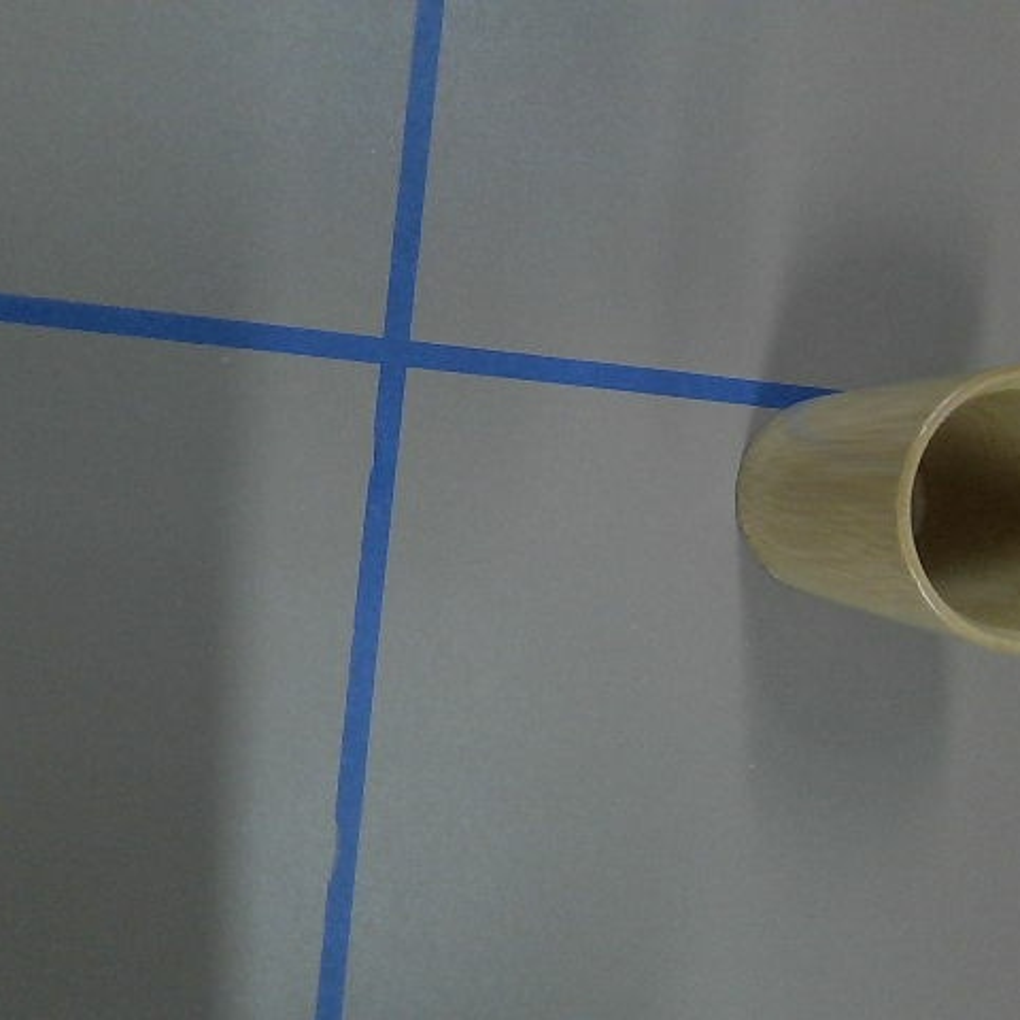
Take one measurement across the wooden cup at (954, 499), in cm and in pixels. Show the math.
True size ≈ 7.2 cm
Endpoints: (954, 377), (954, 634)
Apparent size = 634 - 377 = 257 px
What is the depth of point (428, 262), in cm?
37.7
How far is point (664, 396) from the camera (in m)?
0.390
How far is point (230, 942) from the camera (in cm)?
37.7
